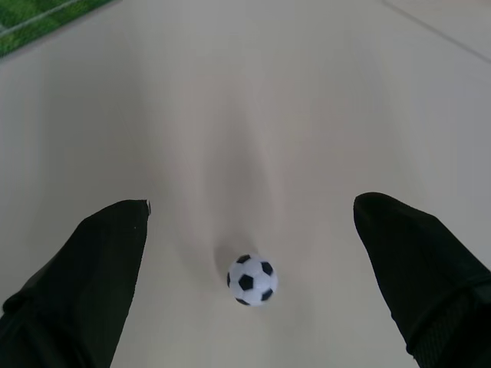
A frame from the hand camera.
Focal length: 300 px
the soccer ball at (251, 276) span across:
0.8 in
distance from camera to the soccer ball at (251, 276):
5.4 in
